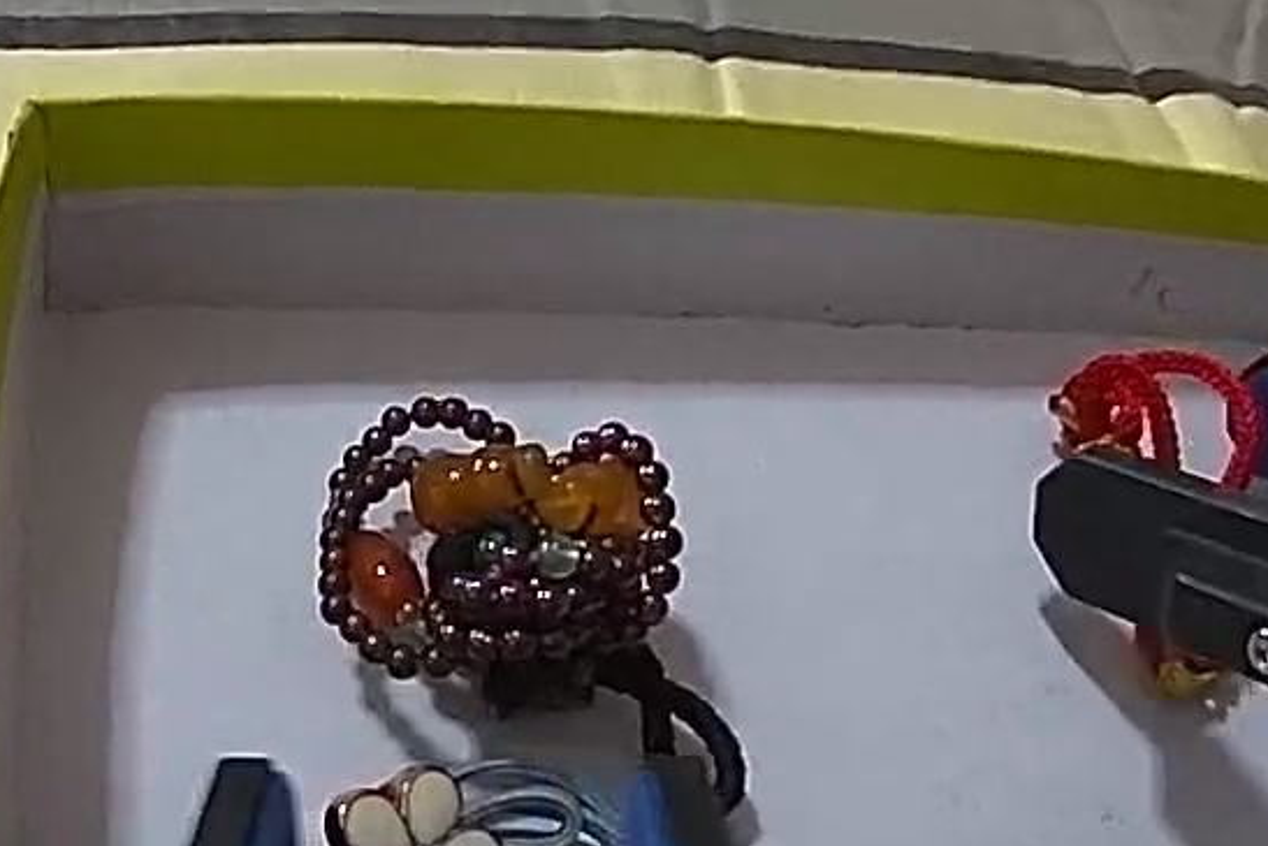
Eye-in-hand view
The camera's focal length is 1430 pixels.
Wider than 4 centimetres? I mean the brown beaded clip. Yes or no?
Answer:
No
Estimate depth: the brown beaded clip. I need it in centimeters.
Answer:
13.2 centimetres from the camera.
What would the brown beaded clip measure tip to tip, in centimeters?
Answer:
Around 3.6 centimetres long.
